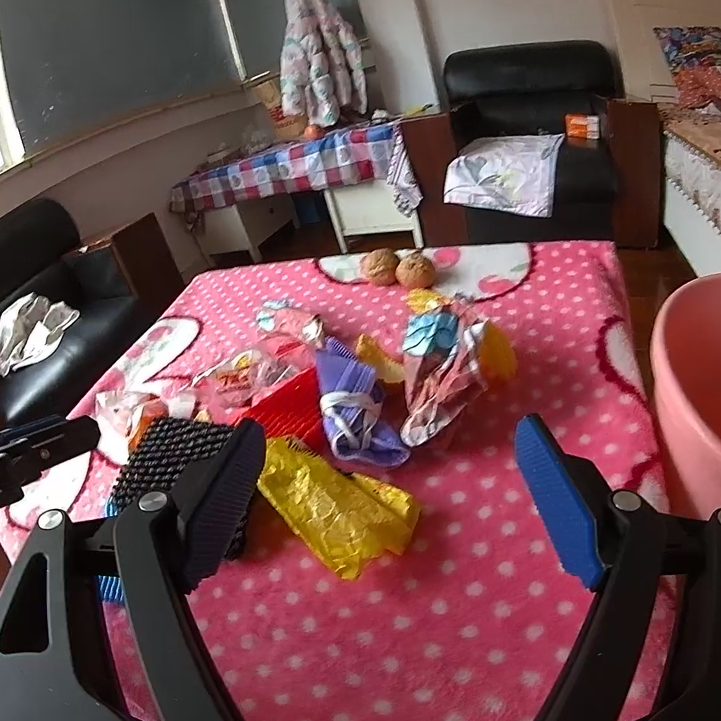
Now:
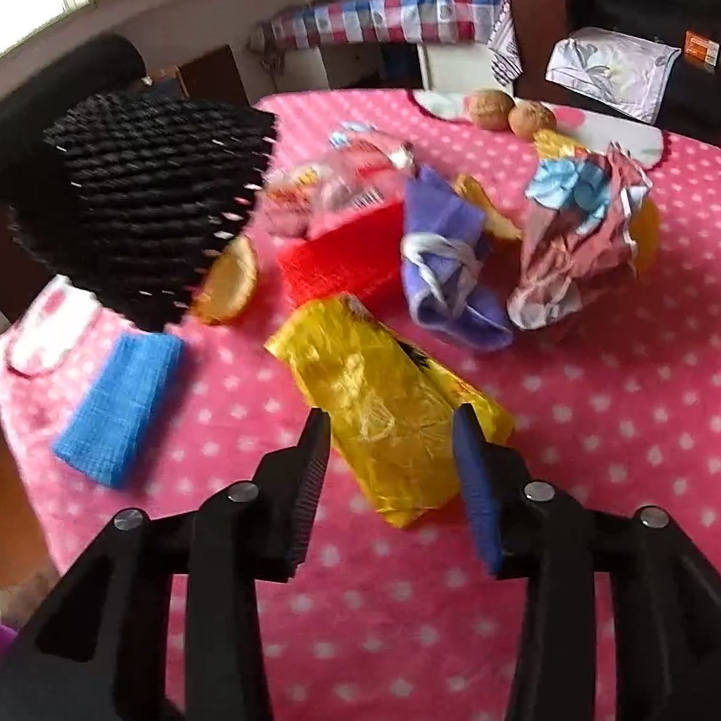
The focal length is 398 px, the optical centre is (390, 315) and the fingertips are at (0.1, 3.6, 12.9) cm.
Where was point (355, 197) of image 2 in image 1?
[281, 373]
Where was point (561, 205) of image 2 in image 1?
[426, 351]
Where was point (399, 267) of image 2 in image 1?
[321, 418]
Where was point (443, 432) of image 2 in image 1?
[370, 510]
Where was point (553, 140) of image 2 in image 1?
[420, 297]
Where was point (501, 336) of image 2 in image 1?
[401, 454]
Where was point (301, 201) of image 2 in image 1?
[242, 380]
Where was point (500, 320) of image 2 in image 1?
[397, 443]
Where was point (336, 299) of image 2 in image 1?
[281, 438]
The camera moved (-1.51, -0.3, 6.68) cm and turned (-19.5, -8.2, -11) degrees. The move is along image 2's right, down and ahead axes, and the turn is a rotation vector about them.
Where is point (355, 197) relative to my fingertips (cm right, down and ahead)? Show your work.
Same point in image 1: (281, 373)
Lens distortion: too large to triangulate
Depth ≈ 18.3 cm
Right of the camera ≈ -1.6 cm
Down from the camera ≈ -5.6 cm
From the fingertips = (right, down, depth) - fingertips = (-1.6, -5.6, 18.3) - (0.1, 3.6, 12.9) = (-1.7, -9.2, 5.4) cm
Between the fingers? no
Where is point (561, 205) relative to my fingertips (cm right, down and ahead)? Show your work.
Same point in image 1: (426, 351)
Lens distortion: too large to triangulate
Depth ≈ 14.8 cm
Right of the camera ≈ 7.0 cm
Down from the camera ≈ -4.5 cm
From the fingertips = (right, down, depth) - fingertips = (7.0, -4.5, 14.8) - (0.1, 3.6, 12.9) = (6.9, -8.1, 1.9) cm
Between the fingers? no
